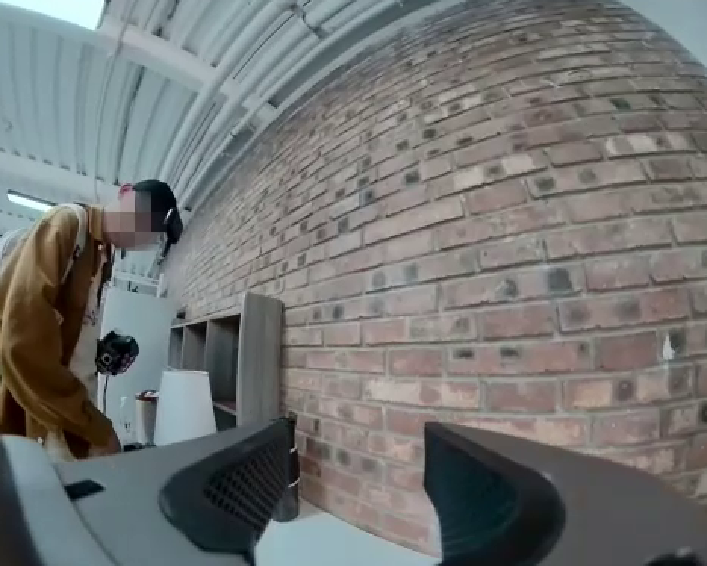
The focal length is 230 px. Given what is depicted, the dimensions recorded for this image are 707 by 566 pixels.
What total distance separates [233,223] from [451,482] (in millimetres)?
1391

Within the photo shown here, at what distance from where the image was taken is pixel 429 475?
0.251 feet

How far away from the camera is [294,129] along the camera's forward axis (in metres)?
1.031

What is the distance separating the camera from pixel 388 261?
1.651 ft

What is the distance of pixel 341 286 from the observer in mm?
568

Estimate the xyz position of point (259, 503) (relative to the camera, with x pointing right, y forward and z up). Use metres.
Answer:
(-0.034, 0.057, -0.079)

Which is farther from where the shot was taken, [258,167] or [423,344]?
[258,167]

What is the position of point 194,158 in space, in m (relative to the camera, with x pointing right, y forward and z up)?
(-1.178, 1.441, 0.977)

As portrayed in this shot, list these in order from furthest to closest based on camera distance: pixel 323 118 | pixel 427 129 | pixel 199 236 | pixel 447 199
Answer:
pixel 199 236
pixel 323 118
pixel 427 129
pixel 447 199

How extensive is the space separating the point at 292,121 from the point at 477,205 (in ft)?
3.652

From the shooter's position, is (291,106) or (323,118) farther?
(291,106)

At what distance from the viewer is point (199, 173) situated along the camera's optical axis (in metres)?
1.611

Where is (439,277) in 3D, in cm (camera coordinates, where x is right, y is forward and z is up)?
(16.3, 42.1, 1.2)

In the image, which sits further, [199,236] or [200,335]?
[199,236]

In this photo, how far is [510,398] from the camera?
0.955 feet

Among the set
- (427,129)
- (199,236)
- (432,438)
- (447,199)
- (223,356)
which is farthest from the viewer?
(199,236)

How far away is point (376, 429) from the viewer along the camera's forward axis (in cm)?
41.2

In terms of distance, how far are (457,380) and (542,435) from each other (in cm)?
16.5

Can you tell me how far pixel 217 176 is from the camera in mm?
1781

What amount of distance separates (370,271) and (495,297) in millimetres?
273

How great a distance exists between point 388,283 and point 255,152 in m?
1.387

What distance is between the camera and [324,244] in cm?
64.9

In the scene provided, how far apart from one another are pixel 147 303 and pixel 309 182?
1.448 metres
